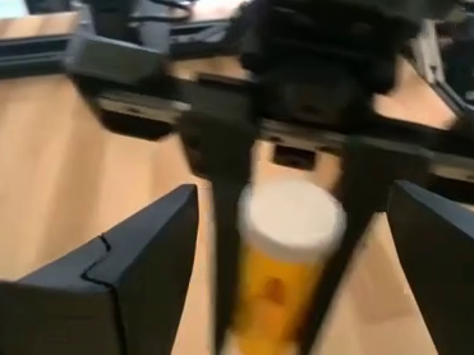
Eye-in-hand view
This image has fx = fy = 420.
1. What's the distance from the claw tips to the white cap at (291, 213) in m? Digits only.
0.004
